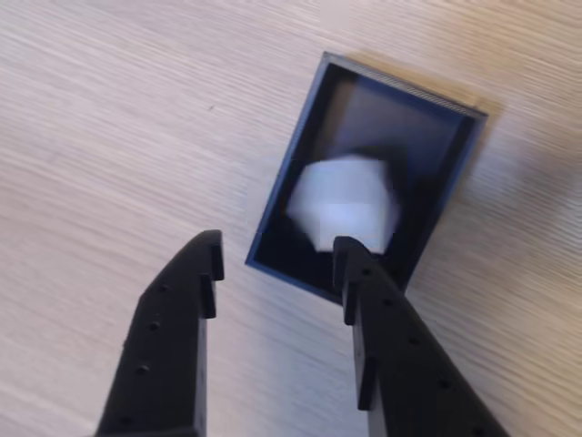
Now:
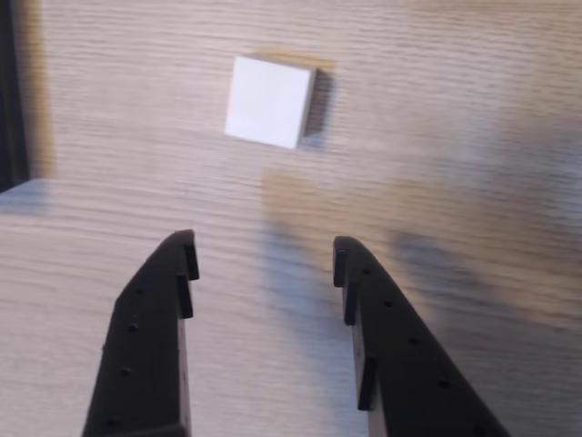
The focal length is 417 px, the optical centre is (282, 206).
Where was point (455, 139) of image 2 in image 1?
out of view
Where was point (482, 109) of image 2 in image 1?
out of view
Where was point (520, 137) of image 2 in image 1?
out of view
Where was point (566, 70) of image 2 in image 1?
out of view
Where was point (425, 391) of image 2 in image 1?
on the gripper
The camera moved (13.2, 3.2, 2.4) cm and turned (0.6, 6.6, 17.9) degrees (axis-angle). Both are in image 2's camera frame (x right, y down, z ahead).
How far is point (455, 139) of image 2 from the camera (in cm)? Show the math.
In image 1: out of view, so can't triangulate
Estimated depth ≈ 13.9 cm
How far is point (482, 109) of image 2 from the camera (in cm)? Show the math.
In image 1: out of view, so can't triangulate
Estimated depth ≈ 13.4 cm
